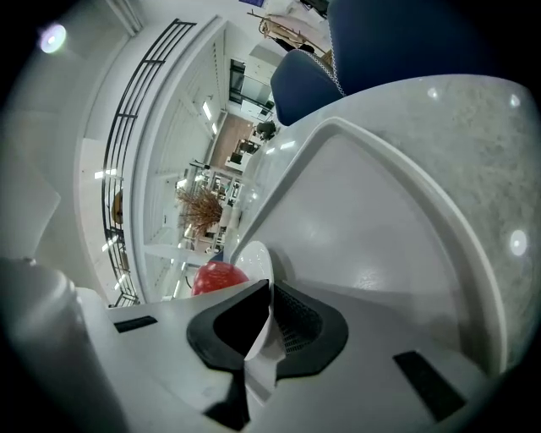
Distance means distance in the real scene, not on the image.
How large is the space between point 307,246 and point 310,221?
2.4 centimetres

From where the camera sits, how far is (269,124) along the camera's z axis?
391.5 centimetres

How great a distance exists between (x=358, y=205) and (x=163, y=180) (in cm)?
414.2

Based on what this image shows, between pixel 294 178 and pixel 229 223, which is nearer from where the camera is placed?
pixel 294 178

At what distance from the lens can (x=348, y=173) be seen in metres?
0.09

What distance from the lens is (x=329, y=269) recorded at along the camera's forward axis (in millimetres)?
90

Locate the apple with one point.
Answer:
(219, 276)

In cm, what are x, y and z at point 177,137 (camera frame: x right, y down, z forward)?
(-248.5, -217.3, 257.7)

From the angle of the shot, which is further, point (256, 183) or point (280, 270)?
point (256, 183)

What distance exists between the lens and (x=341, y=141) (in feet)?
0.33

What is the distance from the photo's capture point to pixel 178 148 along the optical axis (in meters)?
2.92

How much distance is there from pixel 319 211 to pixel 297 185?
0.06 metres

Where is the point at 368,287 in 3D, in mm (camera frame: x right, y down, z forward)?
(59, 41, 61)

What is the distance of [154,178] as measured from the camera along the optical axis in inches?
87.30

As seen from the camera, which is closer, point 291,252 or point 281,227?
point 291,252

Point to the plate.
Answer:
(253, 259)

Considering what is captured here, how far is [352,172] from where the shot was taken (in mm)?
88

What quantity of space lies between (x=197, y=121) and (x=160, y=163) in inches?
82.05

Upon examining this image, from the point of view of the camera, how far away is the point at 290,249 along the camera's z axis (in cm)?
14.3
